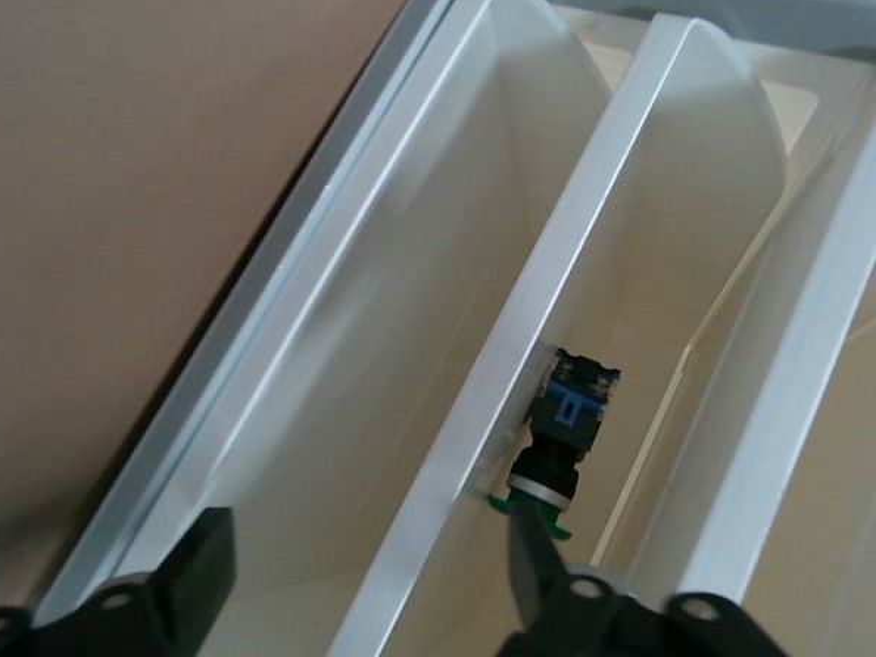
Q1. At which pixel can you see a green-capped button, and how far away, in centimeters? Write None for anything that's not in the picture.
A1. <560, 445>, 25.5 centimetres

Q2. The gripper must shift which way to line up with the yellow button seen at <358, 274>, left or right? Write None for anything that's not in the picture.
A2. None

